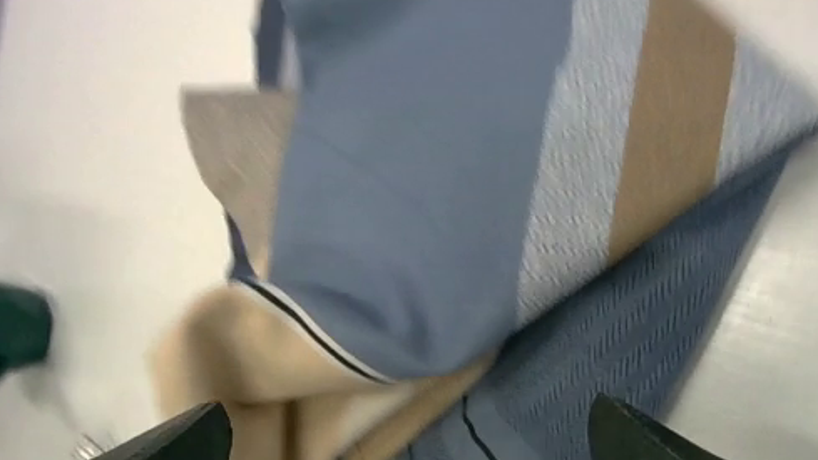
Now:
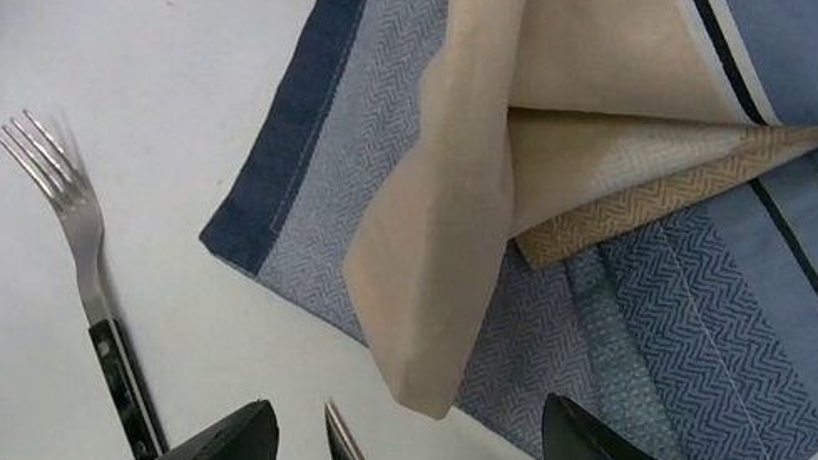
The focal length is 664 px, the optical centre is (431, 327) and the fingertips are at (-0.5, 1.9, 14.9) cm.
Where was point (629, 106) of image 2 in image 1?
[321, 392]
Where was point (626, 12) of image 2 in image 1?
[277, 349]
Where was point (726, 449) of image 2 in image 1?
out of view
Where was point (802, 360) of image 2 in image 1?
out of view
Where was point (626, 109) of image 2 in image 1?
[323, 393]
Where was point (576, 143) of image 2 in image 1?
[328, 410]
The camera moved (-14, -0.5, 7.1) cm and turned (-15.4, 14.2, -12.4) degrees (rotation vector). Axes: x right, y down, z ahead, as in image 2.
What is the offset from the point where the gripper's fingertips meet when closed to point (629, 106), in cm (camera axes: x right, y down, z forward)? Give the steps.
In image 1: (321, 392)
Lens distortion: small
Without the rotation = (321, 392) rotated by (15.4, -14.2, 12.4) degrees = (145, 164)
Parallax in x = 145 - 629 = -484 px
Pixels from centre = 145 - 431 = -286 px
Depth = (focal length * move right - pixels from centre * move ahead) / parallax = (664 * (-14) - (-286) * 7.1) / (-484) = (-9296 - (-2030.6)) / (-484) = -7265.4 / (-484) = 15.0 cm
Right of the camera = (x - centre x) * depth / focal length = (629 - 431) * 15.0 / 664 = 4.5 cm
Down from the camera = (y - centre y) * depth / focal length = (106 - 327) * 15.0 / 664 = -5.0 cm
From the fingertips = (right, down, depth) - fingertips = (4.5, -5.0, 15.0) - (-0.5, 1.9, 14.9) = (5.0, -6.9, 0.1) cm
Between the fingers? no
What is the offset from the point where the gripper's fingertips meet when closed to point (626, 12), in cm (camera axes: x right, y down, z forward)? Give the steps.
In image 1: (277, 349)
Lens distortion: small
Without the rotation = (277, 349) rotated by (15.4, -14.2, 12.4) degrees = (99, 103)
Parallax in x = 99 - 626 = -527 px
Pixels from centre = 99 - 431 = -332 px
Depth = (focal length * move right - pixels from centre * move ahead) / parallax = (664 * (-14) - (-332) * 7.1) / (-527) = (-9296 - (-2357.2)) / (-527) = -6938.8 / (-527) = 13.2 cm
Right of the camera = (x - centre x) * depth / focal length = (626 - 431) * 13.2 / 664 = 3.9 cm
Down from the camera = (y - centre y) * depth / focal length = (12 - 327) * 13.2 / 664 = -6.3 cm
From the fingertips = (right, down, depth) - fingertips = (3.9, -6.3, 13.2) - (-0.5, 1.9, 14.9) = (4.4, -8.2, -1.7) cm
Between the fingers? no
